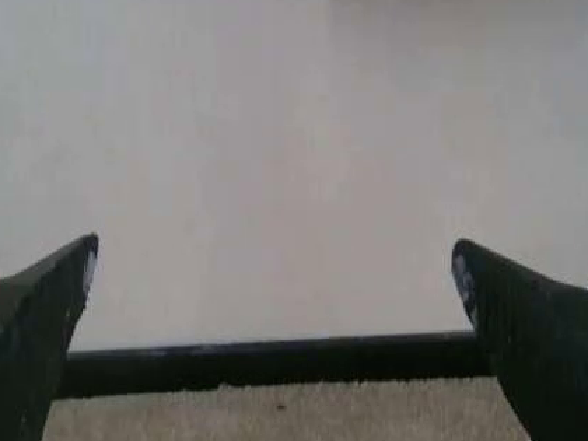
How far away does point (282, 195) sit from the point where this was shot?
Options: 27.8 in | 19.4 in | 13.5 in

19.4 in

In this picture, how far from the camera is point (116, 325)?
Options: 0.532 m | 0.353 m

0.532 m

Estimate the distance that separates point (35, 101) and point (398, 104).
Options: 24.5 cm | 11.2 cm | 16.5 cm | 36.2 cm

36.2 cm

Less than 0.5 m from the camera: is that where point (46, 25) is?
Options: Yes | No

Yes

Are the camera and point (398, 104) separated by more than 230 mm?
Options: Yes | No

Yes

